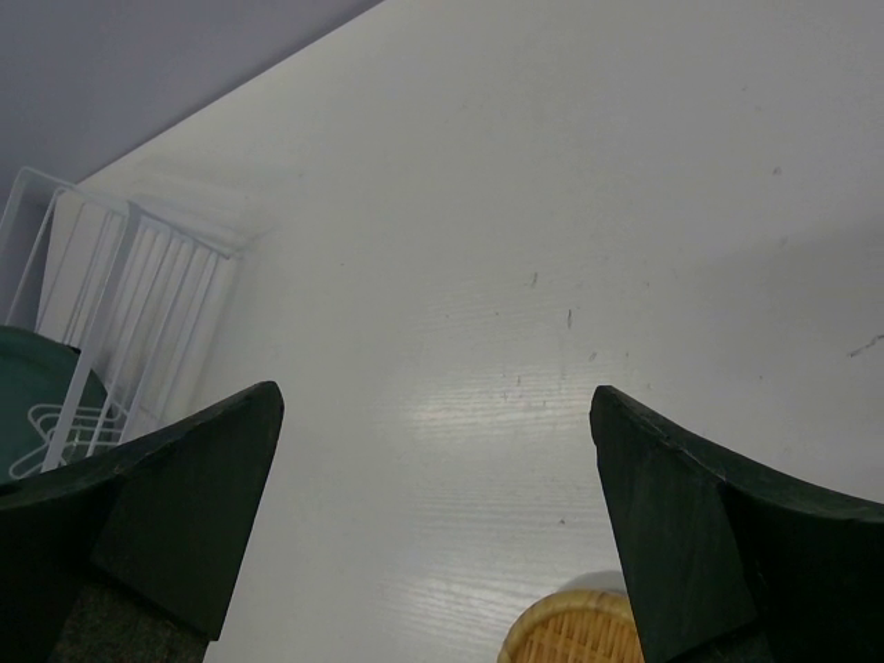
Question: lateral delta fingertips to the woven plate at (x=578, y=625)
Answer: 7.1 cm to the right or so.

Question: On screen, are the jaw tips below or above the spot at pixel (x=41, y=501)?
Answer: In the picture, the jaw tips are above the spot at pixel (x=41, y=501).

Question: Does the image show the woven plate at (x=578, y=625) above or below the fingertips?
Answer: In the image, the woven plate at (x=578, y=625) is below the fingertips.

